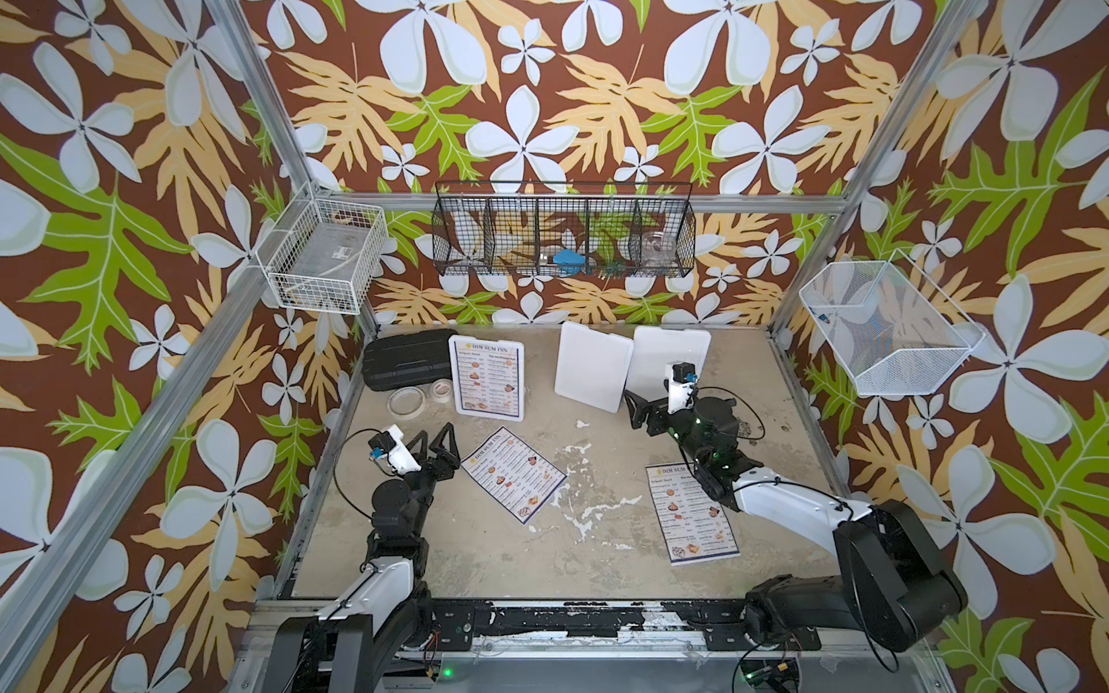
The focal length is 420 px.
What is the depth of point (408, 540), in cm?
66.8
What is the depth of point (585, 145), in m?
0.87
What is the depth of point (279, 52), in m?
0.75
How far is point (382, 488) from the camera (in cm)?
64.9
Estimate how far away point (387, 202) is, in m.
0.94
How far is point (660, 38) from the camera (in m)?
0.73
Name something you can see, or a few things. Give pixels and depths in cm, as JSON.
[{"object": "white mesh basket", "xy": [890, 330], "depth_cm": 84.1}, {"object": "white wire basket", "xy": [322, 254], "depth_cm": 86.3}, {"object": "black base rail", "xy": [449, 625], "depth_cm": 75.1}, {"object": "black plastic case", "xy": [391, 361], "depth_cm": 106.8}, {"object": "blue object in basket", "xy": [569, 261], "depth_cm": 95.8}, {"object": "black wire basket", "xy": [508, 227], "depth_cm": 101.1}]
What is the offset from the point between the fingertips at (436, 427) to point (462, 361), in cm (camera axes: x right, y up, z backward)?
2.3, 13.1, -12.5
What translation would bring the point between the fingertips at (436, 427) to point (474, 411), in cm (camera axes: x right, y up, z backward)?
3.7, 1.2, -20.0
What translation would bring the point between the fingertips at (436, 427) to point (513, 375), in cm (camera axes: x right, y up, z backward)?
13.7, 10.0, -12.7
